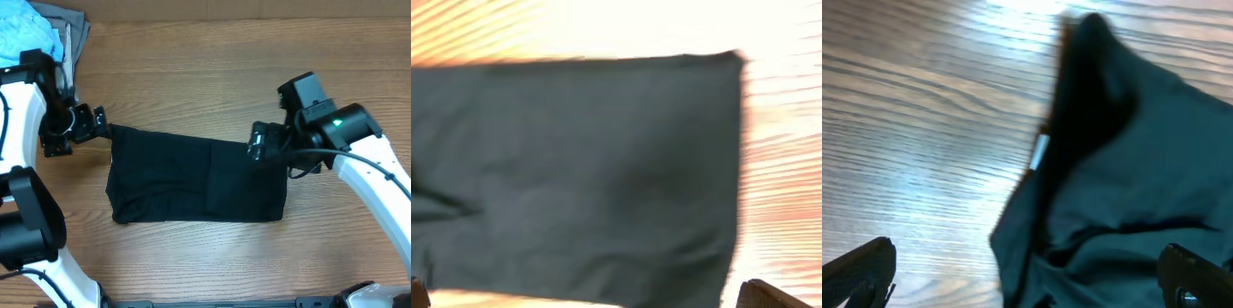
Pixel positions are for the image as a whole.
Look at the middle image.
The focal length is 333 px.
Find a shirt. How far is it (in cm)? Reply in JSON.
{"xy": [544, 167], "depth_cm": 27.4}
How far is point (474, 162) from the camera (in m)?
0.295
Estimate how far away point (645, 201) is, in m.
0.254
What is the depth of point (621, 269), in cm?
27.4
